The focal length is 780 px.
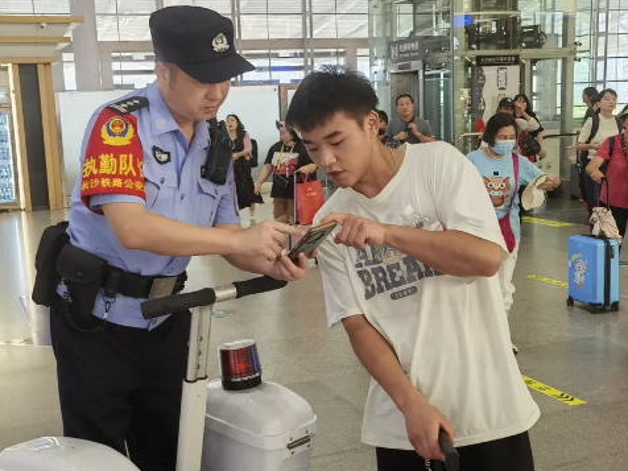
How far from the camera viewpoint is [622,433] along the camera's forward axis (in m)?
3.67

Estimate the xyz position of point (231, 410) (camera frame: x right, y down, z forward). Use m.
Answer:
(-0.19, 0.41, 1.83)

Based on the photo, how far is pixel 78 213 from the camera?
76.2 inches

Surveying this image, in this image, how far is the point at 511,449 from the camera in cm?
175

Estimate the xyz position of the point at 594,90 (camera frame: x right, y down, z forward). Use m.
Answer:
(3.97, -2.06, 11.27)

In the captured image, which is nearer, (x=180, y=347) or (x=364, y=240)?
(x=364, y=240)

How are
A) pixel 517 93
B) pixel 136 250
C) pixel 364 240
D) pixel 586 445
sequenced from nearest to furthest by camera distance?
pixel 364 240 < pixel 136 250 < pixel 586 445 < pixel 517 93

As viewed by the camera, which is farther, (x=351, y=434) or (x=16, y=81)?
(x=16, y=81)

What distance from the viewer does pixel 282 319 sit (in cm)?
589

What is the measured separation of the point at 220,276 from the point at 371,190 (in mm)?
5866

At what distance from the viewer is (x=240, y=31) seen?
60.6 ft

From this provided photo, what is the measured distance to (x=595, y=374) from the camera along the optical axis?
451cm

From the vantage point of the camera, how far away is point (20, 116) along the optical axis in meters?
13.9

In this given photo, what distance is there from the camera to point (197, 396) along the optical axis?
163cm

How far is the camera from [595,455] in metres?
3.42

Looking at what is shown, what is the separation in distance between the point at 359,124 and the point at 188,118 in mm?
464

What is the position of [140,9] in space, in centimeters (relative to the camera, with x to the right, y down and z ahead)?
(-407, -529, 1820)

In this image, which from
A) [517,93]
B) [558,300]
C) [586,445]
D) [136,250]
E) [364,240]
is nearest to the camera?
[364,240]

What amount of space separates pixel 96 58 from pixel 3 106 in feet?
12.9

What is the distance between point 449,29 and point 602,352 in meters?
8.96

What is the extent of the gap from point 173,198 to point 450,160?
26.4 inches

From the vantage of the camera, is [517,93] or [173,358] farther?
[517,93]

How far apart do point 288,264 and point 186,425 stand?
1.33 feet
